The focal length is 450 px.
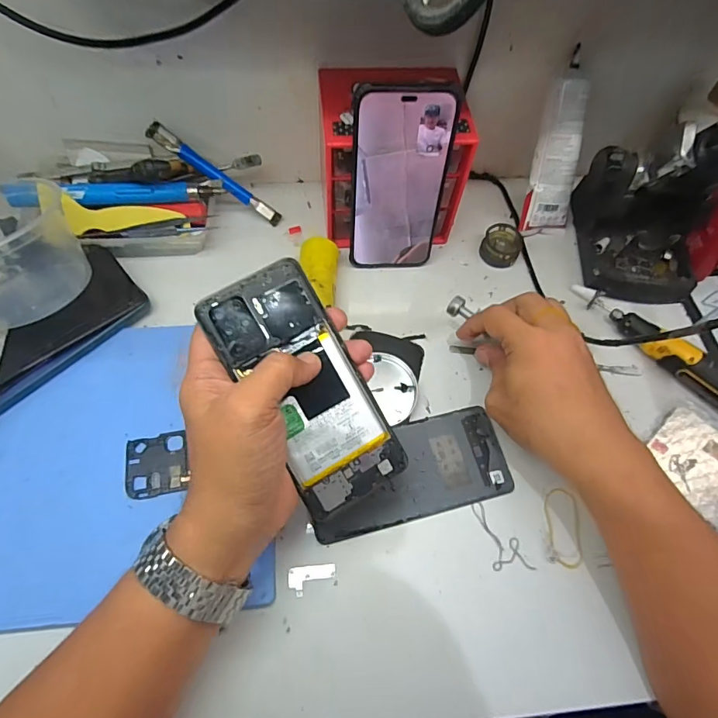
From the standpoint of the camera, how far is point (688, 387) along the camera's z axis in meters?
0.387

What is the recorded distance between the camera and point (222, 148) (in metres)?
0.462

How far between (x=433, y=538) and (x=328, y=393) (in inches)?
5.39

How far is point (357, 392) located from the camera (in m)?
0.293

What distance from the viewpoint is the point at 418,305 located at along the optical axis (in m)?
0.423

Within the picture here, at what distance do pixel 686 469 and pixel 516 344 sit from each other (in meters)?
0.185

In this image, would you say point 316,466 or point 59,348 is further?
point 59,348

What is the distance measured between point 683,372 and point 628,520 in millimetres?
189

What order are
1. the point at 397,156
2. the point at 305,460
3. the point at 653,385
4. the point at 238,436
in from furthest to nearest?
1. the point at 653,385
2. the point at 397,156
3. the point at 305,460
4. the point at 238,436

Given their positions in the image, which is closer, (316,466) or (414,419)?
(316,466)

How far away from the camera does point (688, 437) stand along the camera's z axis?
364 mm

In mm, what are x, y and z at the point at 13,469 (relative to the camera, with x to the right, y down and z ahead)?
(-247, 79, 320)

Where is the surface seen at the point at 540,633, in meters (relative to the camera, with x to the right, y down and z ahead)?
(0.123, 0.186, 0.302)

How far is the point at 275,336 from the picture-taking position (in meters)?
0.282

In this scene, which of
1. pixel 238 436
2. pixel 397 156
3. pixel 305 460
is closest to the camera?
pixel 238 436

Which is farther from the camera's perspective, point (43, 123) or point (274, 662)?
point (43, 123)

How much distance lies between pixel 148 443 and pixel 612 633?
354mm

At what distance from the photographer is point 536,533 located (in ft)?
1.082

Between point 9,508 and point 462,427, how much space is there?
335mm

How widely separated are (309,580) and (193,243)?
0.317m

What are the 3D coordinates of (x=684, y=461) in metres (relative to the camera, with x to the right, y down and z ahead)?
(0.259, 0.082, 0.356)

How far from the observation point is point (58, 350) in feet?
1.177

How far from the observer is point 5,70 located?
0.391 meters
